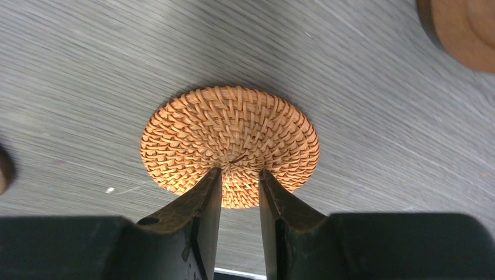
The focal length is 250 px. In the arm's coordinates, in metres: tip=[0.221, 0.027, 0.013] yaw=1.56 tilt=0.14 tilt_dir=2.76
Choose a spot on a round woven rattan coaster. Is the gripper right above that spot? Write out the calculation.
Round woven rattan coaster: pixel (232, 128)
Where the gripper would land: (239, 172)
Offset right in the picture ≈ -0.002 m
Offset up in the picture ≈ 0.033 m
Picture right, in the arm's axes = (cos(yaw), sin(yaw)) = (cos(1.56), sin(1.56)) = (0.011, 1.000)
Picture up, in the arm's axes = (-sin(yaw), cos(yaw)) = (-1.000, 0.011)
Move = offset right * picture right + offset up * picture up = -0.002 * (0.011, 1.000) + 0.033 * (-1.000, 0.011) = (-0.033, -0.002) m
New position = tip + move = (0.221, 0.027) + (-0.033, -0.002) = (0.188, 0.025) m
Distance to move = sqrt((-0.033)^2 + (-0.002)^2) = 0.033 m
Lined up (within 0.02 m)? 0.033 >= 0.02, so no
